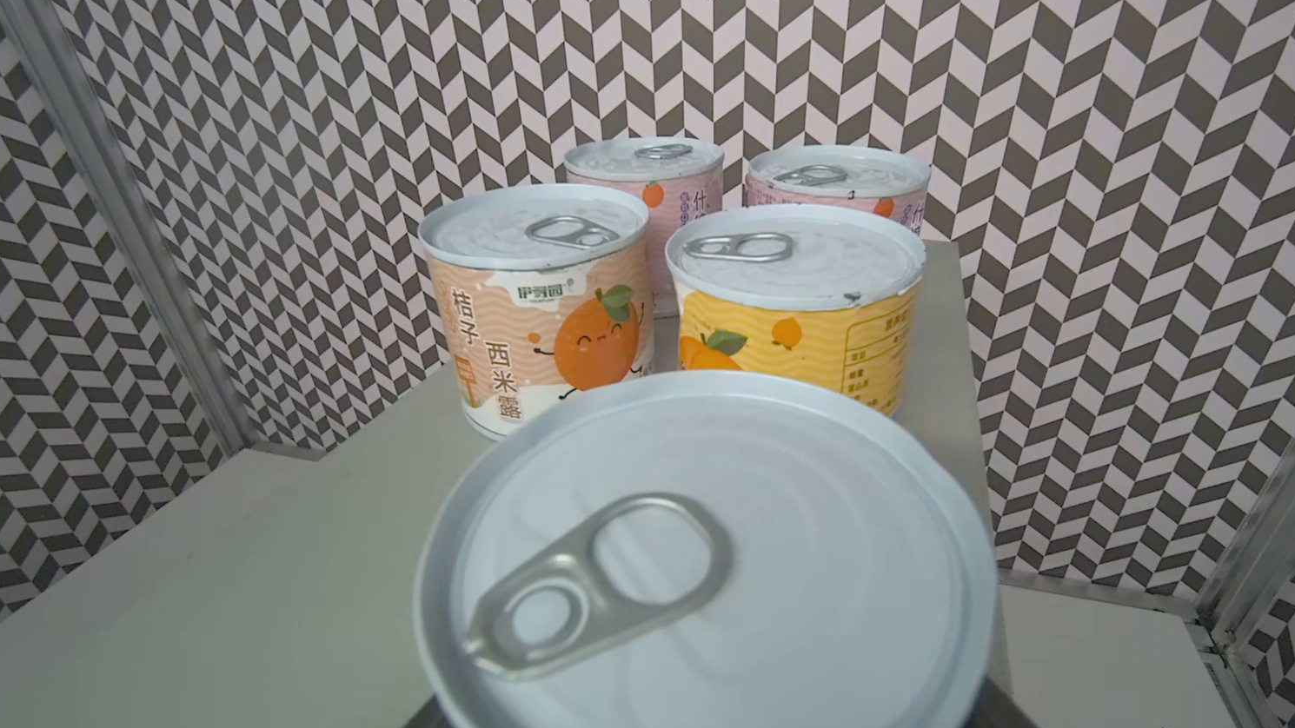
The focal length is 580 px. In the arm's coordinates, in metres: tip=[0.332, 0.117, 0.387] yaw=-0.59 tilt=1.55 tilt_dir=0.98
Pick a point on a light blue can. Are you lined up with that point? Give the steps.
Light blue can: pixel (710, 576)
Spot straight below the gripper: (686, 714)
Error right in the picture ≈ 0.003 m
Error up in the picture ≈ -0.005 m, after correcting for the viewing angle (in raw pixels, the point is above the landing spot)
Picture right, in the arm's axes = (cos(yaw), sin(yaw)) = (cos(-0.59), sin(-0.59)) = (0.831, -0.556)
Picture up, in the arm's axes = (-sin(yaw), cos(yaw)) = (0.556, 0.831)
Move = error right × picture right + error up × picture up = 0.003 × (0.831, -0.556) + (-0.005) × (0.556, 0.831) = (0.000, -0.006) m
Target = tip + move = (0.332, 0.117) + (0.000, -0.006) = (0.332, 0.111) m
Distance to move = √(0.000² + (-0.006)²) = 0.006 m
Lined up (within 0.02 m)? 0.006 < 0.02, so yes
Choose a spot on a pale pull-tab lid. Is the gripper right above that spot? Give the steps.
Pale pull-tab lid: pixel (727, 247)
Spot straight below the gripper: (686, 714)
Error right in the picture ≈ 0.013 m
Error up in the picture ≈ 0.111 m
Picture right, in the arm's axes = (cos(yaw), sin(yaw)) = (cos(-0.59), sin(-0.59)) = (0.831, -0.556)
Picture up, in the arm's axes = (-sin(yaw), cos(yaw)) = (0.556, 0.831)
Move = error right × picture right + error up × picture up = 0.013 × (0.831, -0.556) + 0.111 × (0.556, 0.831) = (0.073, 0.085) m
Target = tip + move = (0.332, 0.117) + (0.073, 0.085) = (0.405, 0.202) m
Distance to move = √(0.073² + 0.085²) = 0.112 m
Lined up (within 0.02 m)? 0.112 ≥ 0.02, so no
